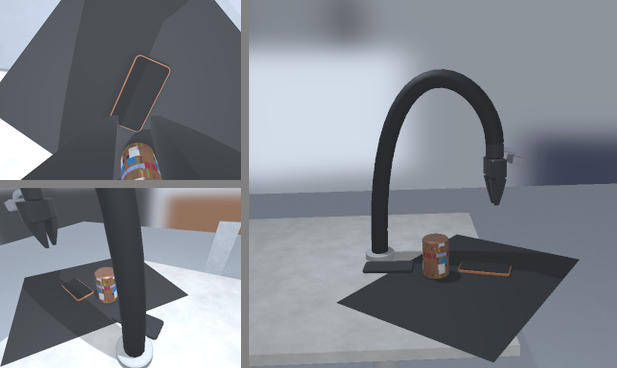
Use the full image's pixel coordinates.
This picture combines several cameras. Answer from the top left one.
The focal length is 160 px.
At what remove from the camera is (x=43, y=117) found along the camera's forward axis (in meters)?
0.32

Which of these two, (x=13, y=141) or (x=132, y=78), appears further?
(x=13, y=141)

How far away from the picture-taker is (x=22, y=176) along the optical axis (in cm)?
36.0

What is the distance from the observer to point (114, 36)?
28.2cm

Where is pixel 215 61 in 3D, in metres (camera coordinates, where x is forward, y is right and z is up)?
(0.298, 0.180, 0.054)

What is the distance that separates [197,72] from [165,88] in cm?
6.6

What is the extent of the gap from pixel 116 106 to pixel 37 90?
15.8 centimetres

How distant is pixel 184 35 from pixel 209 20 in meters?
0.05

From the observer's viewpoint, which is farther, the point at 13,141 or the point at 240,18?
the point at 240,18

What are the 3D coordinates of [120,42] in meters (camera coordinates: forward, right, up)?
(0.285, 0.001, 0.087)

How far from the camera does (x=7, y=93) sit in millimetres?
307

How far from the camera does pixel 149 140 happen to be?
34.1 cm

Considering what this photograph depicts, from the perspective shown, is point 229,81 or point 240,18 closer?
point 229,81

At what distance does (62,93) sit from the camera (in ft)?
1.01

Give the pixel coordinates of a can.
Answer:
(139,163)

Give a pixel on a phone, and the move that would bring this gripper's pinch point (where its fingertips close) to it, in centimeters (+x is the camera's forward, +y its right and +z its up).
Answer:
(140, 92), offset (18.1, 2.7, 2.0)

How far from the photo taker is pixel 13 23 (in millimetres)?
1052

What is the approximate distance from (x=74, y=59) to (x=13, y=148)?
0.24 meters

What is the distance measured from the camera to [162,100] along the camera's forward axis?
31.7cm
